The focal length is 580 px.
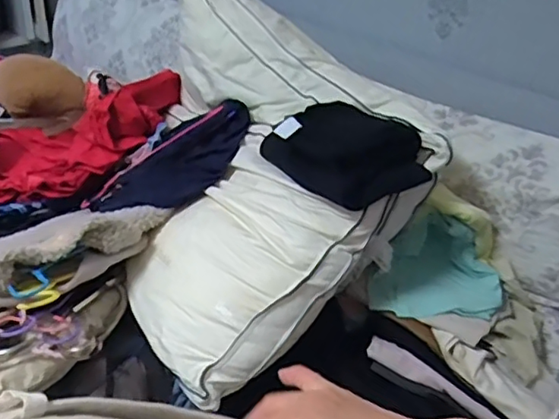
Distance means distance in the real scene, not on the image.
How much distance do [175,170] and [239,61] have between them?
227mm

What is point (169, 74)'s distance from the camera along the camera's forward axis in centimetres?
131.7

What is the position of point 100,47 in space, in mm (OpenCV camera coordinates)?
(-526, -477, 1720)

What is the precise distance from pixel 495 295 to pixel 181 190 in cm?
54.2

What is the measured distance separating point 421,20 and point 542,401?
779mm

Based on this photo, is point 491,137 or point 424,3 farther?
point 424,3

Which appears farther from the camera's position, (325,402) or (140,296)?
(140,296)

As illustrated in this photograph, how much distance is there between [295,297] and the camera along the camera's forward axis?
0.800 meters

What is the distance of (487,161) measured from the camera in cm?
98.2

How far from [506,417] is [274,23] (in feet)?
2.525

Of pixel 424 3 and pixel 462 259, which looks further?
pixel 424 3

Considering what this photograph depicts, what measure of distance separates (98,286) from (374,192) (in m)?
0.443

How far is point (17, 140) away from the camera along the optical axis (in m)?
1.303

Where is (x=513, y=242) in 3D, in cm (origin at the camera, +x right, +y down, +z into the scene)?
(38.2, 5.4, 95.2)

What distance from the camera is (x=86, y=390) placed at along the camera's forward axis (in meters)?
0.808

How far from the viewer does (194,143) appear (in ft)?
3.468

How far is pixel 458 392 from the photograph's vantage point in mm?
868

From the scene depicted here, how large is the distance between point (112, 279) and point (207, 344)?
0.771ft

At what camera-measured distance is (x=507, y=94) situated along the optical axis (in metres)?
1.085

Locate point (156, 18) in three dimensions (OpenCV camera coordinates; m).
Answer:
(-0.328, -0.511, 1.565)

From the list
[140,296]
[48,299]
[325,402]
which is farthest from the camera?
[140,296]

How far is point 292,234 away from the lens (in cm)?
83.1

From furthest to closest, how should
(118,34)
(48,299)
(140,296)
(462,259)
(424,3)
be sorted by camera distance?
(118,34)
(424,3)
(462,259)
(140,296)
(48,299)
